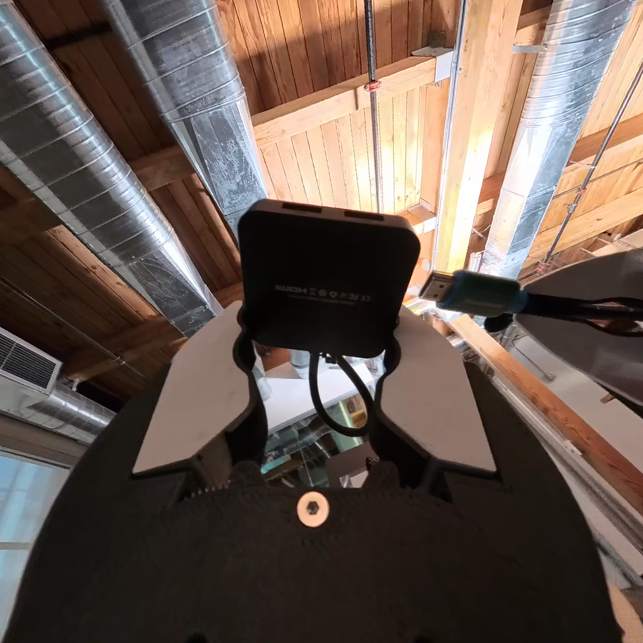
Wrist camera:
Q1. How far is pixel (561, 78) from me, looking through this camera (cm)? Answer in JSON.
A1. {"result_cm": 172.4}

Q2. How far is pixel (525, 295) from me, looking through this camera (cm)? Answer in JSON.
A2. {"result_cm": 11.3}

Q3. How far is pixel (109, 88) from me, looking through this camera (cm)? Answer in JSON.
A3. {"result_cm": 163.9}

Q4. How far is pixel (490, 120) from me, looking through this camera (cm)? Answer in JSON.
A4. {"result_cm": 202.0}

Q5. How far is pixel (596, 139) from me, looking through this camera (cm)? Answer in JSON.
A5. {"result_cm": 308.8}

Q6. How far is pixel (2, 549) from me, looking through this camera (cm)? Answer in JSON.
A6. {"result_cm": 209.8}

